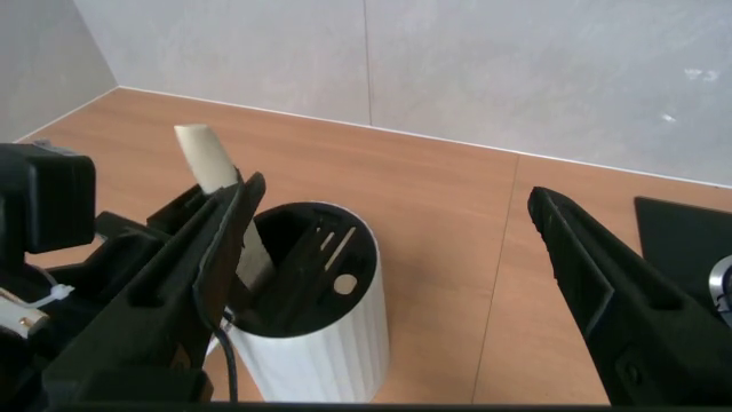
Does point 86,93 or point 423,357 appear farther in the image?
point 86,93

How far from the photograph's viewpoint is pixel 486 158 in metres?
0.737

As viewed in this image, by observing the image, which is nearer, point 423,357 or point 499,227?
point 423,357

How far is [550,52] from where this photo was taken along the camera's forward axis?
0.598 m

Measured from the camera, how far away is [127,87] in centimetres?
110.3

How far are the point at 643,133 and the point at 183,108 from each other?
104.0 centimetres

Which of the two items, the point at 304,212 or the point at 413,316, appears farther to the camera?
the point at 413,316

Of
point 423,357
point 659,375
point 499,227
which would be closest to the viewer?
point 659,375

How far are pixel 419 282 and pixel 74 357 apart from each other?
521 millimetres

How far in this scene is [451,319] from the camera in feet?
1.683

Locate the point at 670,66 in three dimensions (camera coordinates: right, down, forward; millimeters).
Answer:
(454, -208, 549)

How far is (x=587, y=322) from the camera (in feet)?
0.317

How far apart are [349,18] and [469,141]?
33.2 centimetres

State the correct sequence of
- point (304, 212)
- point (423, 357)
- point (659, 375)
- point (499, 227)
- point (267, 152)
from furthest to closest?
point (267, 152) > point (499, 227) > point (423, 357) > point (304, 212) > point (659, 375)

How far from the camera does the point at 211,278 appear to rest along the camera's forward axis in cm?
9.5

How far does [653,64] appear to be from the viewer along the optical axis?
555 mm

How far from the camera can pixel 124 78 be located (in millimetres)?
1089

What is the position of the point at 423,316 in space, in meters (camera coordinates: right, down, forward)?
(0.083, 0.151, 0.519)

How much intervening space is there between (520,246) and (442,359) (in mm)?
239

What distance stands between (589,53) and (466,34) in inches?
7.61

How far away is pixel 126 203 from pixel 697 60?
1.009m

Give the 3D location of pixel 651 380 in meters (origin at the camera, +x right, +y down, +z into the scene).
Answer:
(0.058, 0.035, 0.075)

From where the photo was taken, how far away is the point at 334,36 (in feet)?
2.398
